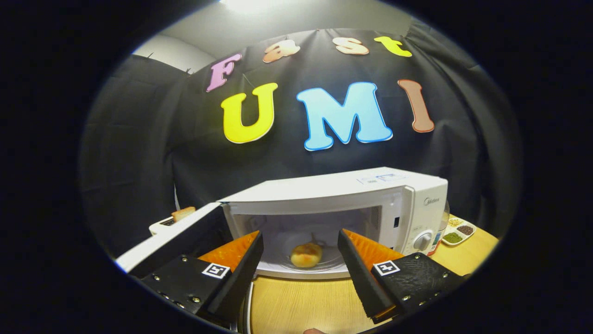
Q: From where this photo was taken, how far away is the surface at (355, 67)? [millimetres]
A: 494 mm
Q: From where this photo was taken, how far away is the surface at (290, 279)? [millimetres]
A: 261 mm
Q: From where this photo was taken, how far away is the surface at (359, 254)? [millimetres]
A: 97 mm
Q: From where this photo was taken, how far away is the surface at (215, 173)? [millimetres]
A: 666 mm
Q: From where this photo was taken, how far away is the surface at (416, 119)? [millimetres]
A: 456 mm
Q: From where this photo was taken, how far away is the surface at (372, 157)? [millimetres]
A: 518 mm
